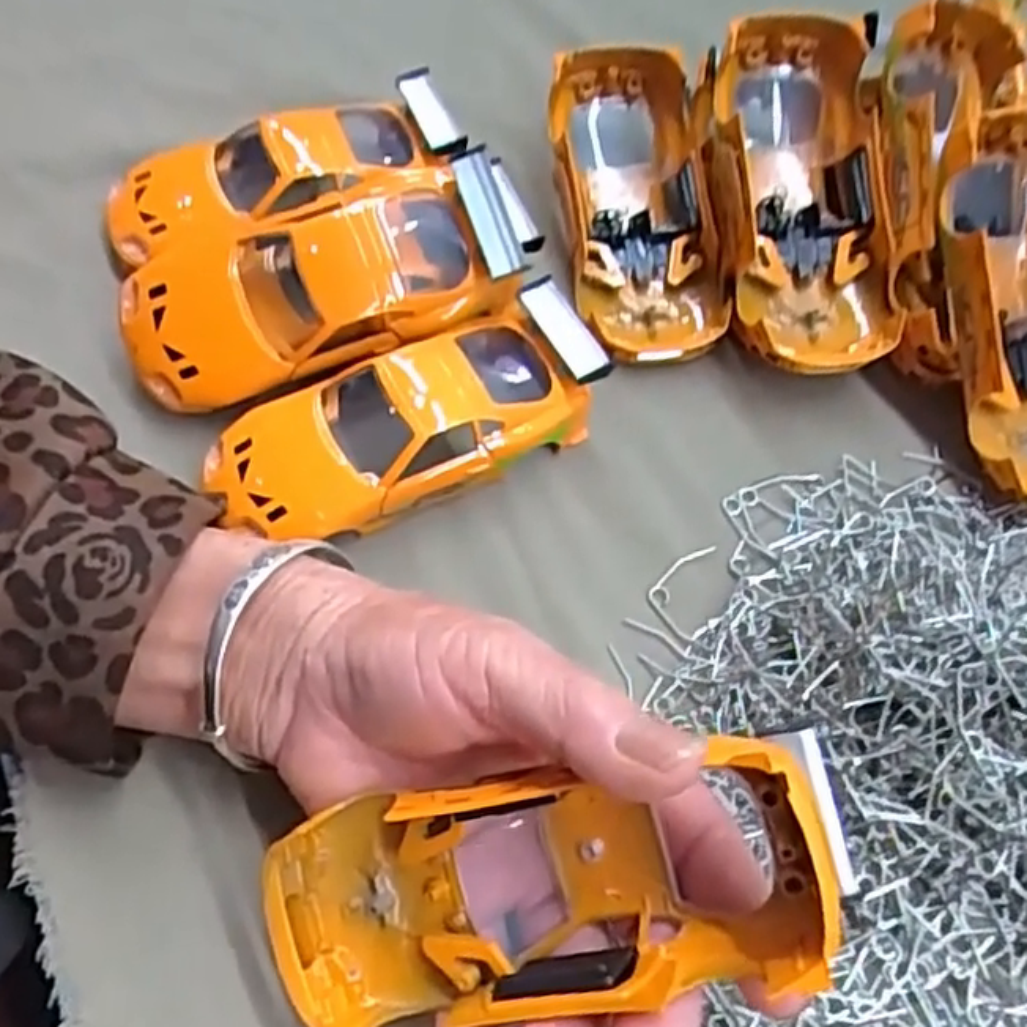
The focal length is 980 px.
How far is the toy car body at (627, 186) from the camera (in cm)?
37.7
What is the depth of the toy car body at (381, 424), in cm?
32.5
